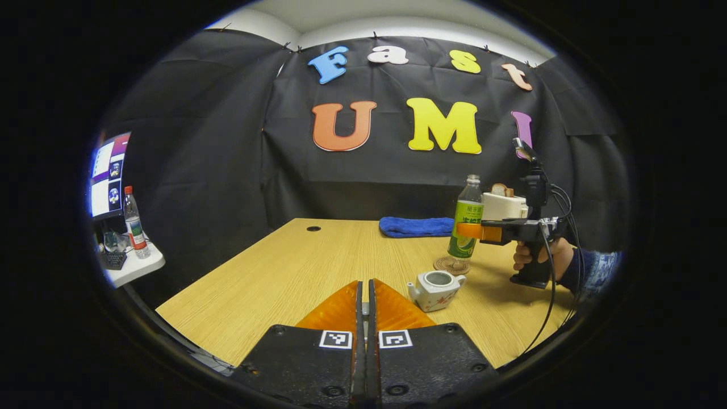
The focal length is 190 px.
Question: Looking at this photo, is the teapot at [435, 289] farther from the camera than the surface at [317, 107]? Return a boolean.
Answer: false

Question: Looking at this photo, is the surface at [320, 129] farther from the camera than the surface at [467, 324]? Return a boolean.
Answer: true

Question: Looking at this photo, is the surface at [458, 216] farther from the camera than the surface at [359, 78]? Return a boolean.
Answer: false

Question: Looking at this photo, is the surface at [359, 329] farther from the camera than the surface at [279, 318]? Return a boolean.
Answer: false

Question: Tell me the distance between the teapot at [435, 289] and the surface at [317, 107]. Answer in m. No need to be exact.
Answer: approx. 0.92 m

